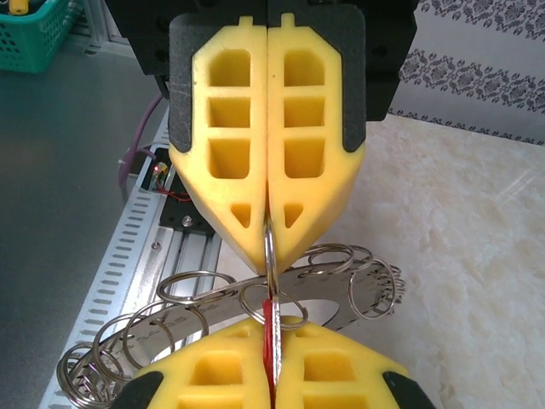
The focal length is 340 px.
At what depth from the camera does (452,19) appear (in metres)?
0.584

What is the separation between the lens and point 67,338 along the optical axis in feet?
1.074

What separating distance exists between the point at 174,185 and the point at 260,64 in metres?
0.389

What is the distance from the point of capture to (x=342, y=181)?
8.5cm

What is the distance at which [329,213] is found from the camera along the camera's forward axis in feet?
0.294

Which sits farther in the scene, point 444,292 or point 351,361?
point 444,292

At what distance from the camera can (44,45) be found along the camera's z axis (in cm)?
51.9

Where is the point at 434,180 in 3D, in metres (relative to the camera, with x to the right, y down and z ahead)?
(0.278, -0.048, 0.572)

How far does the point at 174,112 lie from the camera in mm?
87

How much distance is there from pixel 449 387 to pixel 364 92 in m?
0.402

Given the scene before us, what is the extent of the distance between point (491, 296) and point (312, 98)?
1.602ft

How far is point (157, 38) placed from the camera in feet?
0.369

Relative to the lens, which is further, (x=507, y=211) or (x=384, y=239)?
(x=507, y=211)

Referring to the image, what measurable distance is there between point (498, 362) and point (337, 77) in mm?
457

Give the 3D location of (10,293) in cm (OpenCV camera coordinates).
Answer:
(-27.0, 8.8, 34.1)

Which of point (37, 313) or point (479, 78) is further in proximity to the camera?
point (479, 78)

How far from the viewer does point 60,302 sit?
346mm

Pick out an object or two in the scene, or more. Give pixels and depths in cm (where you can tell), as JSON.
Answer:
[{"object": "red-headed key", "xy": [274, 341], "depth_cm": 7.3}, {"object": "silvery-grey keyring", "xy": [196, 311]}, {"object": "beige marbled table", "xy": [460, 213], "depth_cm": 53.6}]
